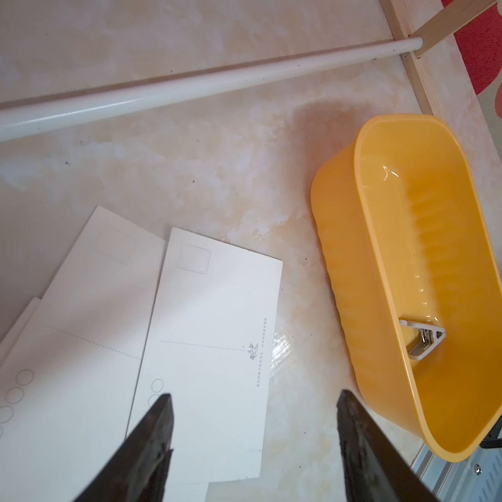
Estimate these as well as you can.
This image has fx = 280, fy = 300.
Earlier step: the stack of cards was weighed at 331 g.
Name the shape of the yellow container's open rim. Rounded rectangle
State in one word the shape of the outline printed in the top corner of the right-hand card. Square
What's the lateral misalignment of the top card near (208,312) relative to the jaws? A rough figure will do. Probably 3 centimeters to the left.
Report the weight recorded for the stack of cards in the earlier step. The stack of cards was recorded at 331 g.
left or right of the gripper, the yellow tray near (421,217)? It's right for the yellow tray near (421,217).
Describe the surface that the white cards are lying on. Glossy, cream marbled surface
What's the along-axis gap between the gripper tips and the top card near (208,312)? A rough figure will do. Estimated 9 centimeters.
